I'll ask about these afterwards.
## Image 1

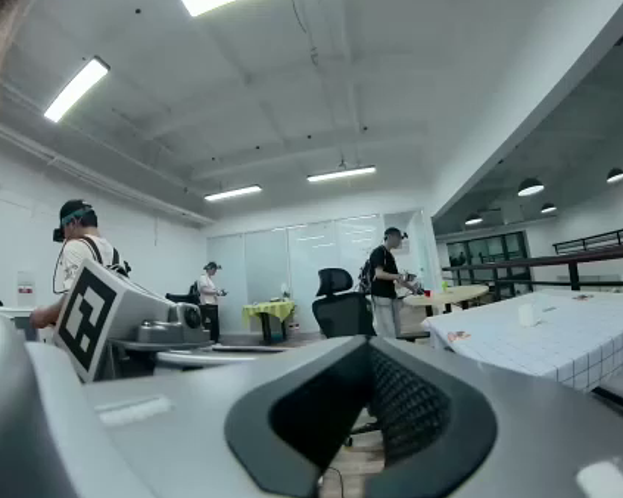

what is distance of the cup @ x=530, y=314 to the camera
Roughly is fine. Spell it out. sixty-five centimetres
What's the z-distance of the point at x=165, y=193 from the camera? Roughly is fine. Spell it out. four hundred fifty centimetres
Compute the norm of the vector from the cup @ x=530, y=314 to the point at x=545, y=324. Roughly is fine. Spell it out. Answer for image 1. nine centimetres
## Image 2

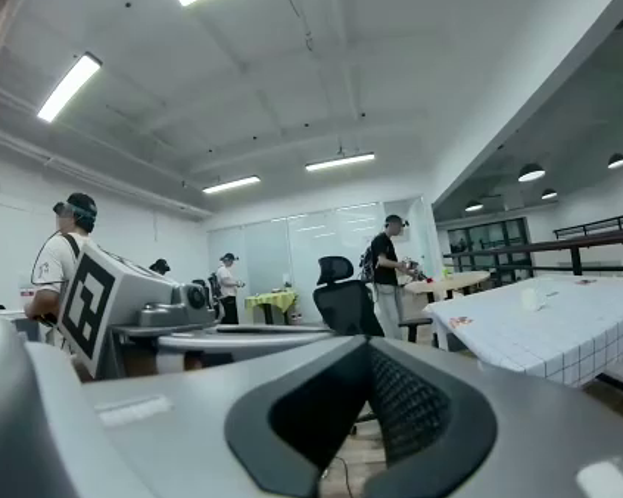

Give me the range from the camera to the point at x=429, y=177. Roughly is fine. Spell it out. four hundred eleven centimetres
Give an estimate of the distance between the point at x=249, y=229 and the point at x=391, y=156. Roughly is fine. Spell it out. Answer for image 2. three hundred sixty-one centimetres
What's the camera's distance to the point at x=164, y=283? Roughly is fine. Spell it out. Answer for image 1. four hundred fifty centimetres
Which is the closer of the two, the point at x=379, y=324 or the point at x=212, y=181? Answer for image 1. the point at x=379, y=324
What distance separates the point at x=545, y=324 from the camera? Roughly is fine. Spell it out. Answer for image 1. sixty centimetres
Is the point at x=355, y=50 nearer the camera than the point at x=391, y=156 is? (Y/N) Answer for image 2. Y
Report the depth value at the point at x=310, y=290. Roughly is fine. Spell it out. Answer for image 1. four hundred seventy-seven centimetres
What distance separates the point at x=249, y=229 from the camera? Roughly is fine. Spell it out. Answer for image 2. five hundred twenty-five centimetres
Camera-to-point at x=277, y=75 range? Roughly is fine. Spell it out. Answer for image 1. two hundred fifty-six centimetres
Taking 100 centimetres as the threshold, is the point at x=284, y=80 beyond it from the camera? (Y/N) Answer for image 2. Y
